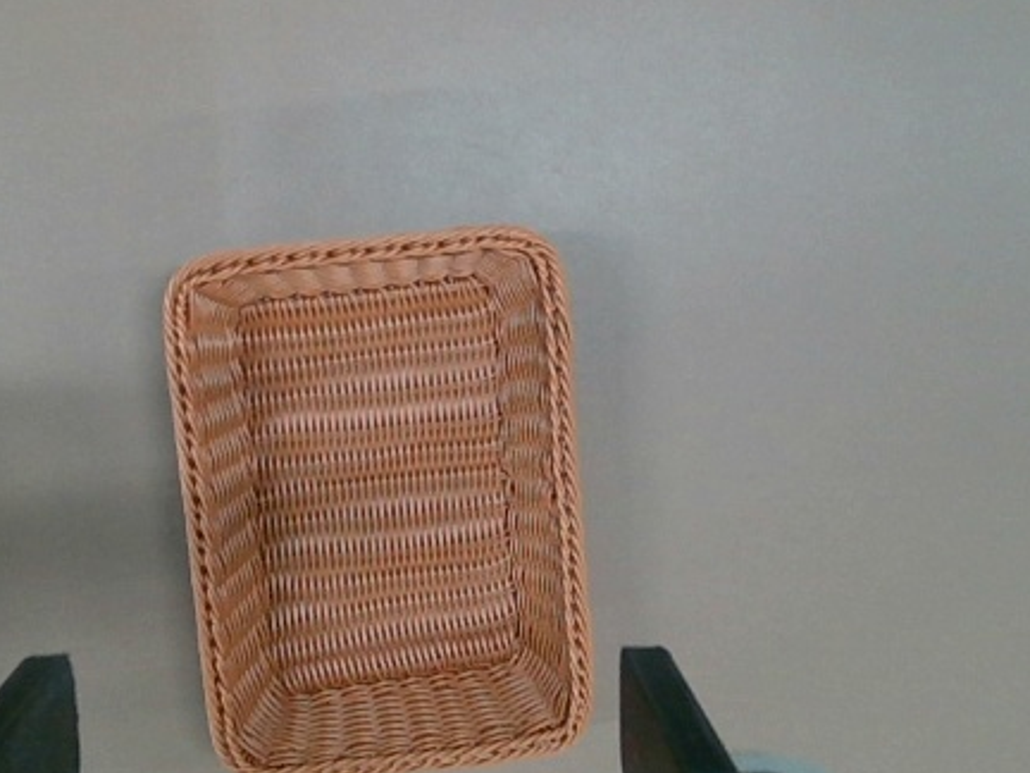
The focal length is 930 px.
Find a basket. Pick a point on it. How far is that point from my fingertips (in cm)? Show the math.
Where the fingertips would meet: pixel (350, 666), depth ≈ 16.4 cm
Basket: pixel (375, 404), depth ≈ 62.4 cm
Ahead = object depth − fingertip depth = 62.4 − 16.4 = 46.0 cm
Right of the fingertips ≈ -1.3 cm
Down from the fingertips ≈ -1.0 cm
Straight-line distance = √(ahead² + right² + down²) = √(46.0² + (-1.3)² + (-1.0)²) = 46.0 cm
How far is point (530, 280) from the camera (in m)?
0.573
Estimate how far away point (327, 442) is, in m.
0.626
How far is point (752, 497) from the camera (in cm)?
63.9
